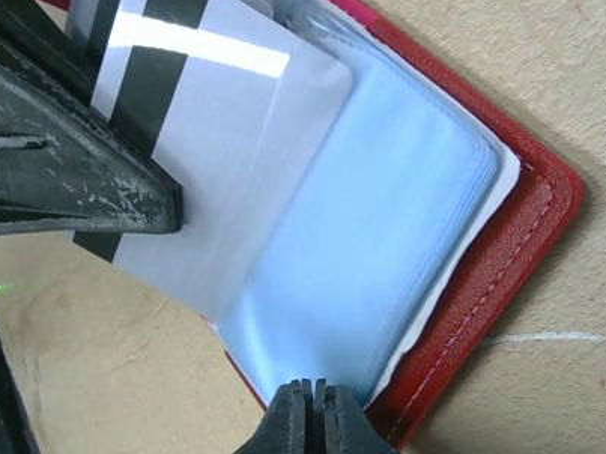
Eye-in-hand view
depth check: pixel 181,190 vs pixel 345,176, which is farther
Answer: Pixel 181,190
Tell me the distance from the viewpoint to pixel 358,217. A rough figure will do.
Answer: 138 millimetres
Pixel 381,388 is it farther from camera than pixel 498,202?
Answer: Yes
Please estimate how far pixel 459,93 lies from pixel 181,190. A rough figure will do.
Answer: 75 millimetres
Work out how far pixel 433,199 is from the camera's viewpoint. A rough figure will do.
Answer: 123 millimetres
What's the camera's distance to pixel 459,93? A rough figure will do.
Answer: 123 millimetres
Distance from pixel 358,217 to pixel 345,176? A rough figure will do.
Answer: 9 millimetres
Please estimate how far pixel 381,388 lies from pixel 498,202. A rough figure will do.
Answer: 50 millimetres
